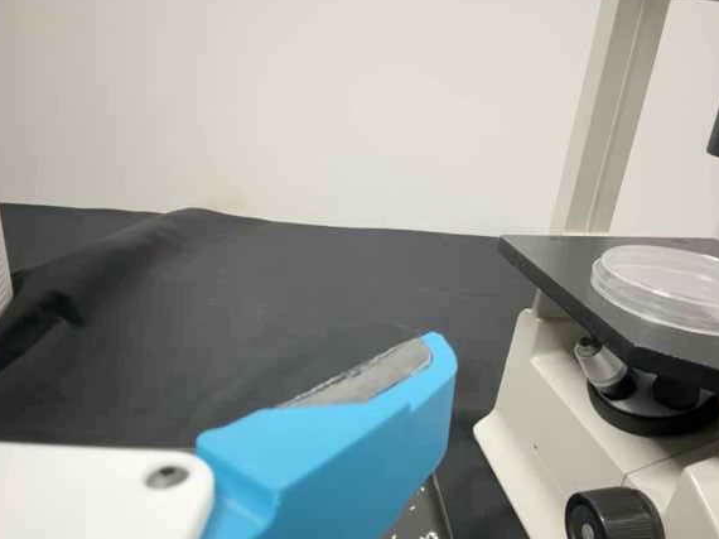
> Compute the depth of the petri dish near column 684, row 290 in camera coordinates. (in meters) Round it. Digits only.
0.28
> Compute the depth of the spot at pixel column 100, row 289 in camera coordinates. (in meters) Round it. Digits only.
0.63
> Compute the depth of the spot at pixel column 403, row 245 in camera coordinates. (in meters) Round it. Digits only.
0.92
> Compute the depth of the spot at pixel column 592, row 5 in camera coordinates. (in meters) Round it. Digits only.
0.86
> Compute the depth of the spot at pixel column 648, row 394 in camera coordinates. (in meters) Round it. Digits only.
0.32
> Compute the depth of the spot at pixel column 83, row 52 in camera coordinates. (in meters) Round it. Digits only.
0.93
